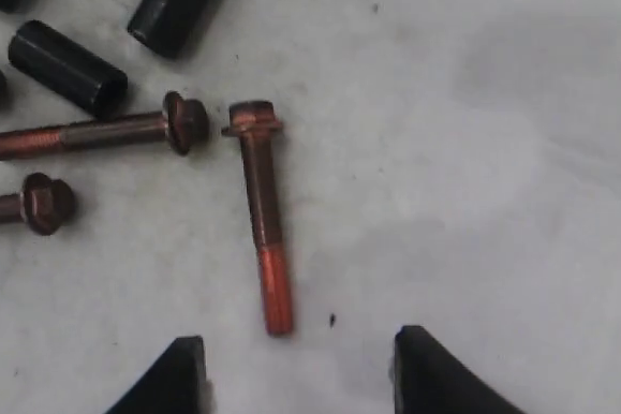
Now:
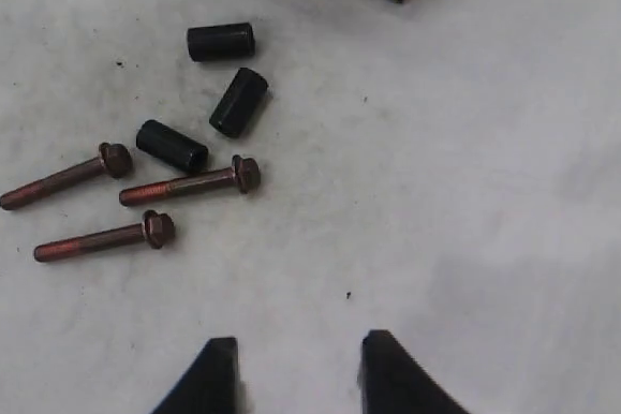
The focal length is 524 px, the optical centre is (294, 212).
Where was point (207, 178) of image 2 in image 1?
[125, 127]
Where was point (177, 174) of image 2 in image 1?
[78, 114]
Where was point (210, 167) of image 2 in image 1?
[131, 107]
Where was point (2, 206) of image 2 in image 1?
out of view
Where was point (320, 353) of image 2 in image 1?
[289, 394]
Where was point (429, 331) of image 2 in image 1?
hidden
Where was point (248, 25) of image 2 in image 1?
out of view
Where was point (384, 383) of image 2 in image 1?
on the gripper
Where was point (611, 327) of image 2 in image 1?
out of view
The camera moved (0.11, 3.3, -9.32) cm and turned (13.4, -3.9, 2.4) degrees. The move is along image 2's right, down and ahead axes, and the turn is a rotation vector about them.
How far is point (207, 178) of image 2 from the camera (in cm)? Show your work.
In image 1: (125, 127)
Lens distortion: small
Without the rotation = (125, 127) rotated by (-13.4, 3.9, -2.4) degrees = (164, 257)
Shift in y = 257 - 178 = 79 px
Pixels from centre = 257 - 212 = 45 px
Depth = (focal length * move down - pixels from centre * move ahead) / shift = (524 * 3.3 - 45 * (-9.32)) / 79 = (1729.2 - (-419.4)) / 79 = 2148.6 / 79 = 27.2 cm
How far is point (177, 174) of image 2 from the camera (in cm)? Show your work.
In image 1: (78, 114)
Lens distortion: small
Without the rotation = (78, 114) rotated by (-13.4, 3.9, -2.4) degrees = (120, 247)
Shift in y = 247 - 174 = 73 px
Pixels from centre = 247 - 212 = 35 px
Depth = (focal length * move down - pixels from centre * move ahead) / shift = (524 * 3.3 - 35 * (-9.32)) / 73 = (1729.2 - (-326.2)) / 73 = 2055.4 / 73 = 28.2 cm
